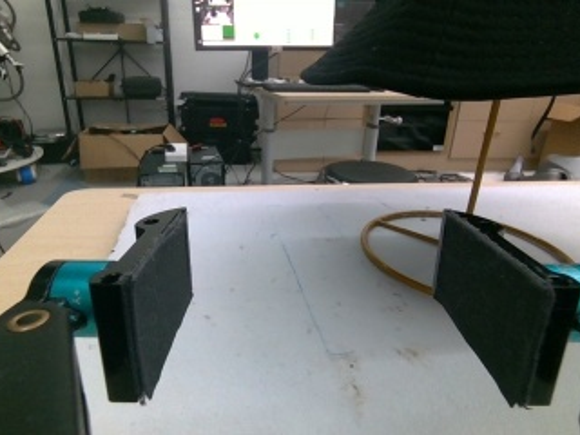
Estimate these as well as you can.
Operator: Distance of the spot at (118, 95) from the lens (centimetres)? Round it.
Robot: 275 cm
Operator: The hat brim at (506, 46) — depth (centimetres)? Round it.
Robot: 17 cm
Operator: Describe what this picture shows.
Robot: Two black gripper jaws are held open over a pale tabletop, with a black fabric item on a brown wire stand to the right and a cluttered workroom with a monitor and shelves behind.
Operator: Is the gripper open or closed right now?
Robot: The gripper is open, with a wide gap between its two jaws.
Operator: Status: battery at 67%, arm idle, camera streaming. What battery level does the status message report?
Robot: The battery is at 67%.
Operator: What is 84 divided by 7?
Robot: 84 divided by 7 is 12.
